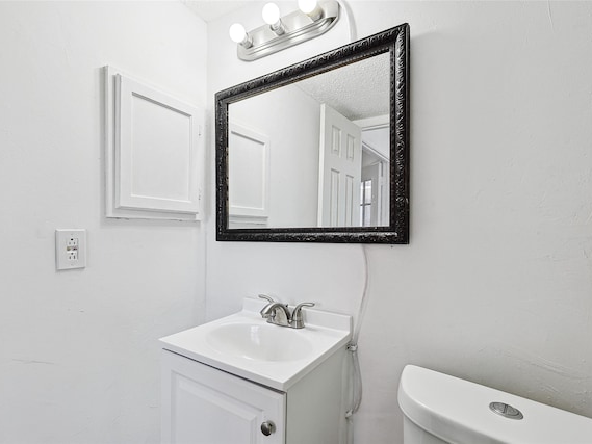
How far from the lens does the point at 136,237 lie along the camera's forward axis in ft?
3.83

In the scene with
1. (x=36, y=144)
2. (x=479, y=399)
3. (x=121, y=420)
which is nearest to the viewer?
(x=479, y=399)

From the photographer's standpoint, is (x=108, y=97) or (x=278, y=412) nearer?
(x=278, y=412)

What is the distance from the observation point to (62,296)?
3.13ft

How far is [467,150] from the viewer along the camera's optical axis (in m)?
0.88

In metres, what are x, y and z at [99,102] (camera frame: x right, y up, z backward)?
(-0.70, 0.42, -1.05)

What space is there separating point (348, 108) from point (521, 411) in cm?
97

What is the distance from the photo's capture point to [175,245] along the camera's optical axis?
1.32 metres

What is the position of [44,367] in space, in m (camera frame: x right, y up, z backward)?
(-0.78, -0.45, -0.91)

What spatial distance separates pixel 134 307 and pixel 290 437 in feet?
2.50

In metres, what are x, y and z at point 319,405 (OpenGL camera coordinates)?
(0.07, -0.54, -0.90)

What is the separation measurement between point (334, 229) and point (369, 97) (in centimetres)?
47

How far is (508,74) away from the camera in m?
0.83

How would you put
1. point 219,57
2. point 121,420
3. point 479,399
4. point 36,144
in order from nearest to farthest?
1. point 479,399
2. point 36,144
3. point 121,420
4. point 219,57

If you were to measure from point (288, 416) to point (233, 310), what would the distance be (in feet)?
2.19

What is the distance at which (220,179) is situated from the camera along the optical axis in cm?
138

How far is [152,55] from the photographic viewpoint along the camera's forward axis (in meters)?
1.22

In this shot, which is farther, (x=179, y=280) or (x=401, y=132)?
(x=179, y=280)

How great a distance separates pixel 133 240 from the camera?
45.5 inches

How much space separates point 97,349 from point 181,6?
1451 millimetres

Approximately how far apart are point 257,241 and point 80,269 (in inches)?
24.9

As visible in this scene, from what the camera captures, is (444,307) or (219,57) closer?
(444,307)

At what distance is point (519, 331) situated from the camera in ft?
2.69
